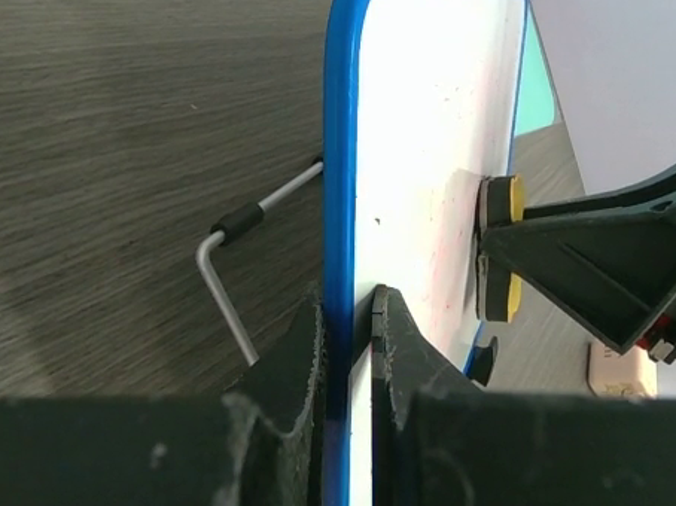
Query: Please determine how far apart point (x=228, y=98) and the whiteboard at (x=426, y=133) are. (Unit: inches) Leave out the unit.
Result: 5.7
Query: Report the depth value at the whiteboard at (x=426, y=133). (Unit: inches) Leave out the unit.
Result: 6.4
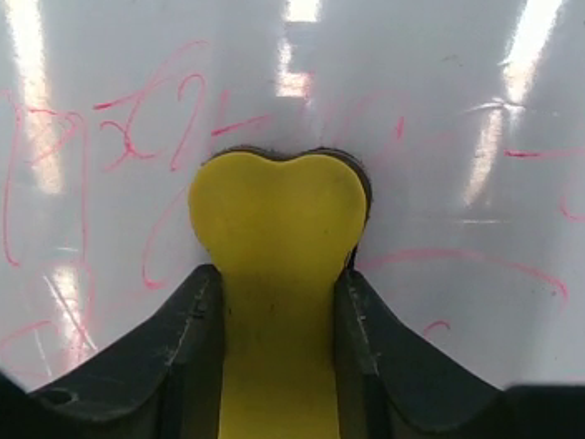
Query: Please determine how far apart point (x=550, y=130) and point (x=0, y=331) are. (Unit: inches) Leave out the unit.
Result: 5.4
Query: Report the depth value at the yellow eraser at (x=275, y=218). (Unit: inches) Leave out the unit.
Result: 5.2
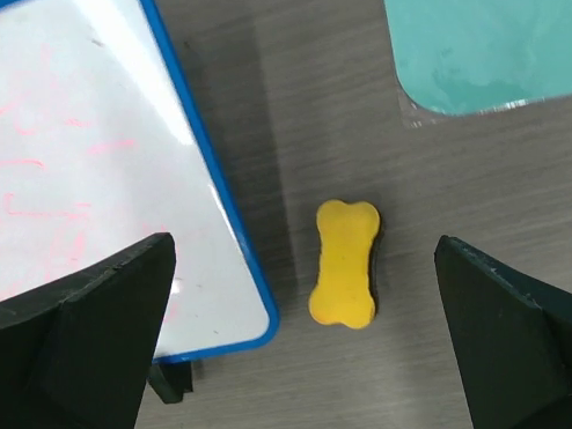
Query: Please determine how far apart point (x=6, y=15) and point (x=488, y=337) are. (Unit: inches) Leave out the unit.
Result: 9.4
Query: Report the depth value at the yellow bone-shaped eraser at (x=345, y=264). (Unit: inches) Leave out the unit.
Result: 10.4
